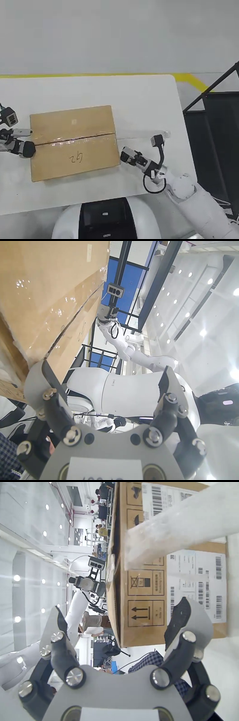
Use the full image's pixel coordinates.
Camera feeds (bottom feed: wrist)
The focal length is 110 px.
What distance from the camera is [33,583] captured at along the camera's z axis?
4427 millimetres

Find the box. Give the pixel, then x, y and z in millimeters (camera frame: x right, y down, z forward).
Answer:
(140, 585), at (25, -20, 141)

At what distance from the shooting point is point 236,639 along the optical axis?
0.137 meters

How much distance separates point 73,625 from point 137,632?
526mm

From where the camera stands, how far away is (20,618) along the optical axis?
393.9 centimetres

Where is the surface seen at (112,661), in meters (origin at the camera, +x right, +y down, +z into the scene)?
(-0.303, 2.400, 4.520)

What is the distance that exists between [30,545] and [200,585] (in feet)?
16.624

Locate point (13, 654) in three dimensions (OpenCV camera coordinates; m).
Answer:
(-0.446, 0.221, 0.461)

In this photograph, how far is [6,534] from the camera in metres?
2.896

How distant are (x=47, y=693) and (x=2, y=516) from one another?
489.5 cm

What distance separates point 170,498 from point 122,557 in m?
0.114

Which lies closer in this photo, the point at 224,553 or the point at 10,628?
the point at 224,553

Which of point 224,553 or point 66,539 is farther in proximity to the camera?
point 66,539

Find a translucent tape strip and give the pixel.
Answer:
(188,518)

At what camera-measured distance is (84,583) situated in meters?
0.454

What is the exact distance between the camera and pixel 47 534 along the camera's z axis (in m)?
4.684

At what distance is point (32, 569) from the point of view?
4.338m

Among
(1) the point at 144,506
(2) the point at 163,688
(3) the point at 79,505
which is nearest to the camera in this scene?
(2) the point at 163,688

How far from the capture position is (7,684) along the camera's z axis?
395 mm
